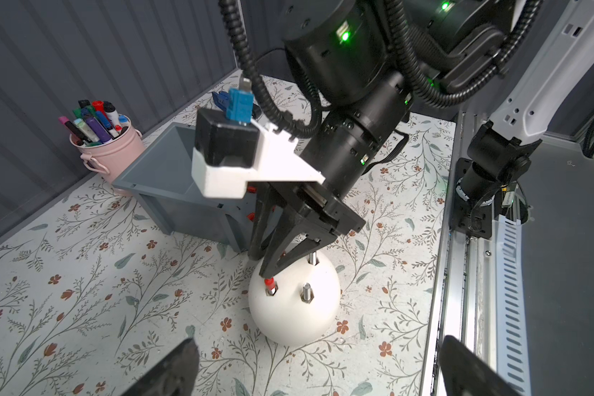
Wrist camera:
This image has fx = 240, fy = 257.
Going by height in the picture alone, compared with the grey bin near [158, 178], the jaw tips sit lower.
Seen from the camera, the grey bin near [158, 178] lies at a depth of 0.417 m.
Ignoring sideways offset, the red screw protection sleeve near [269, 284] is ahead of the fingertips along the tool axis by 0.130 m.
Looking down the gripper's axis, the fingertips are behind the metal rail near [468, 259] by 0.281 m.
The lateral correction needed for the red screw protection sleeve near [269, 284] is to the left.
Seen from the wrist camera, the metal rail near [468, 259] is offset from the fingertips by 0.270 m to the right.
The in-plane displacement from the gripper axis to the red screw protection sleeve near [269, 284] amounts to 0.048 m to the left and 0.087 m down.
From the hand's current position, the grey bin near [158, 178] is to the left.
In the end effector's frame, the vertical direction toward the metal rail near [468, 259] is down.
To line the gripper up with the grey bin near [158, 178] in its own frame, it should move 0.272 m to the left and 0.049 m down.
